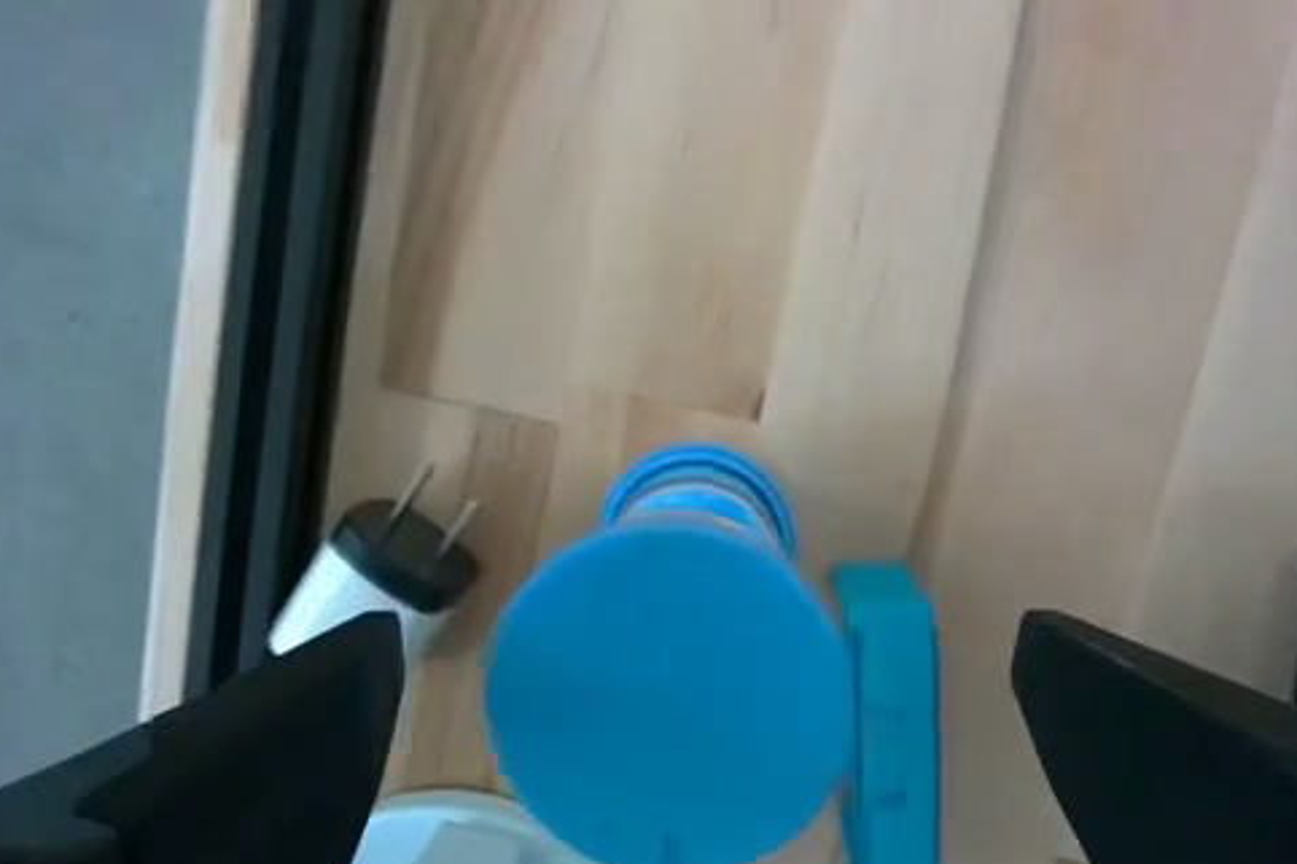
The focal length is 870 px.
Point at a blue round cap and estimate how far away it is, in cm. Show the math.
Pixel: (665, 695)
Opposite edges: (485, 699), (851, 699)
Apparent size = 851 - 485 = 366 px
True size ≈ 4.2 cm
Depth = focal length · true size / apparent size = 870 · 4.2 / 366 = 10.0 cm
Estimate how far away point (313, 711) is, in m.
0.08
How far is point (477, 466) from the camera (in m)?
0.20
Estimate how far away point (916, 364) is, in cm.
18.3
